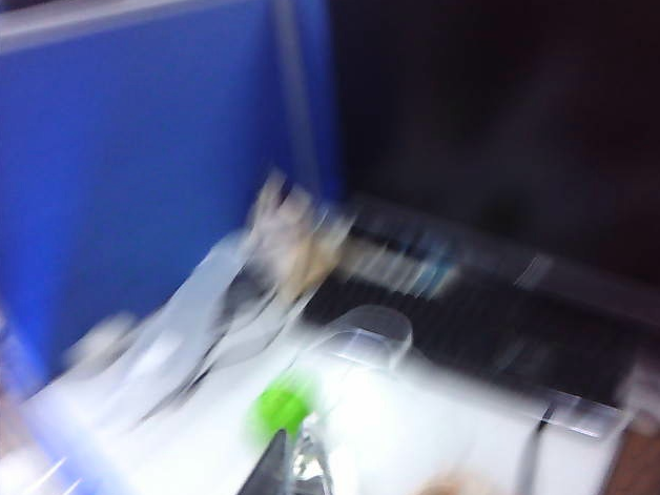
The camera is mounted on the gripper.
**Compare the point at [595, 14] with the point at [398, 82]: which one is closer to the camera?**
The point at [595, 14] is closer to the camera.

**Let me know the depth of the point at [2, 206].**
It's 58.9 centimeters away.

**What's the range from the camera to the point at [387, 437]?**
The camera is 56.8 centimeters from the point at [387, 437].

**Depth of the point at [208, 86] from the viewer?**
Looks like 74.2 centimeters.

